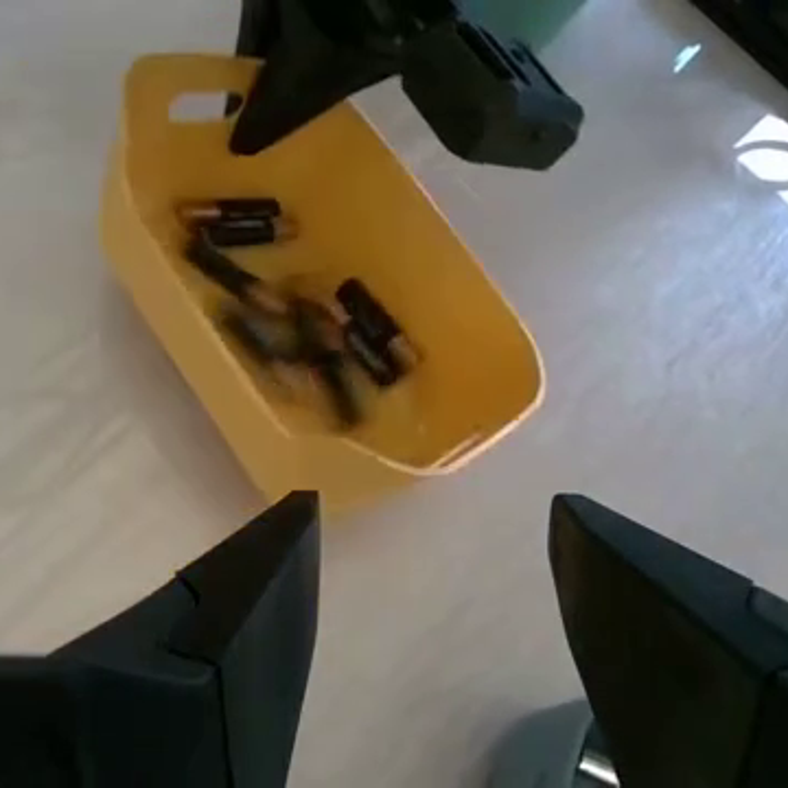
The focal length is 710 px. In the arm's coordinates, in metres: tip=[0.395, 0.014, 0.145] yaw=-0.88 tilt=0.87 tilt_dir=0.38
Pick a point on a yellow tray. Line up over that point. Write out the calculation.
Yellow tray: at (379, 239)
Spot straight below the gripper: (235, 646)
Error right in the picture ≈ 0.039 m
Error up in the picture ≈ 0.148 m
Picture right, in the arm's axes = (cos(yaw), sin(yaw)) = (cos(-0.88), sin(-0.88)) = (0.637, -0.771)
Picture up, in the arm's axes = (-sin(yaw), cos(yaw)) = (0.771, 0.637)
Move = error right · picture right + error up · picture up = 0.039 · (0.637, -0.771) + 0.148 · (0.771, 0.637) = (0.139, 0.064) m
Goal = tip + move = (0.395, 0.014) + (0.139, 0.064) = (0.534, 0.078) m
Distance to move = √(0.139² + 0.064²) = 0.153 m
Already lined up (within 0.02 m)? 0.153 ≥ 0.02, so no
